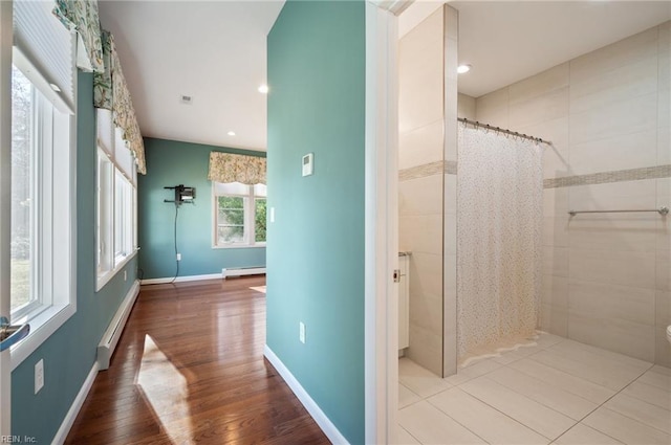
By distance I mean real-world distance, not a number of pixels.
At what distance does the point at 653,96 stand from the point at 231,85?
150 inches

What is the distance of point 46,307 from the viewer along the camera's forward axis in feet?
4.85

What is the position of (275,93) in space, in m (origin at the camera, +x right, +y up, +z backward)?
(-0.47, 1.00, -2.21)

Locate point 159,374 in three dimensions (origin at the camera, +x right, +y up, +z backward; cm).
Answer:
(-129, -111, -210)

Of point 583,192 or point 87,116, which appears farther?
point 583,192

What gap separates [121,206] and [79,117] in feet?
8.28

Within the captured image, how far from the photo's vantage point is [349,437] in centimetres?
133

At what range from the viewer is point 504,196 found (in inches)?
102

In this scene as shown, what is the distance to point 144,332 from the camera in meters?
2.89

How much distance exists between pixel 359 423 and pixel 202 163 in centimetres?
550

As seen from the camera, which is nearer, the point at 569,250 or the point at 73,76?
the point at 73,76

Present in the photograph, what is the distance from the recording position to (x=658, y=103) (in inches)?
86.2

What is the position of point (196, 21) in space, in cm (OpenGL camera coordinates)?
(-106, 154, -219)

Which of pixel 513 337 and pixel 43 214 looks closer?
pixel 43 214

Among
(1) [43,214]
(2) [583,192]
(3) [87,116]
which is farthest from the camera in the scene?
(2) [583,192]

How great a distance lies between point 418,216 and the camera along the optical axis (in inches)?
87.2

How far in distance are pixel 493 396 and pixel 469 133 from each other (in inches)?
74.1

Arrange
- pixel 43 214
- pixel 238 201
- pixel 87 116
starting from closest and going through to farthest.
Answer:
pixel 43 214 → pixel 87 116 → pixel 238 201

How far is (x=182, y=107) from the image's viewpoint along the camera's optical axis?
151 inches

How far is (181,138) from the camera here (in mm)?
5316

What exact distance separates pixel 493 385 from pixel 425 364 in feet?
1.48

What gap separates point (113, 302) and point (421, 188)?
3.14m

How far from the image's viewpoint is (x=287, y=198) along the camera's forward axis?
202 centimetres
